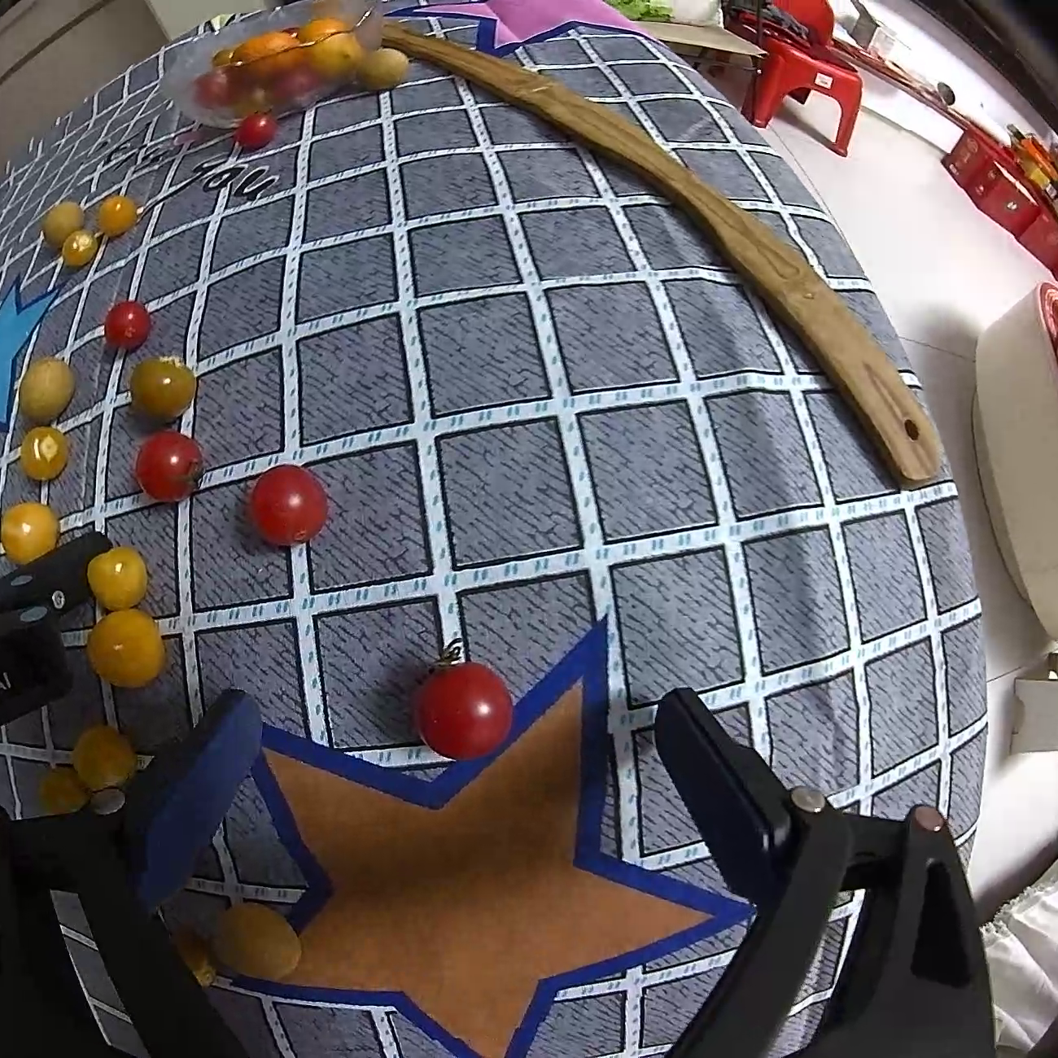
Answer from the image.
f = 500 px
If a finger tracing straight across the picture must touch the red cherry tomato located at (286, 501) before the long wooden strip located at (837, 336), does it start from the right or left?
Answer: left
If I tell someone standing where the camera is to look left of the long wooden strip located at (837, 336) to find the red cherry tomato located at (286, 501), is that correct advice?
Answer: yes
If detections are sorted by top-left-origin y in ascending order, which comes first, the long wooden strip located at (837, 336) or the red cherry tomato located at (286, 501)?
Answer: the long wooden strip
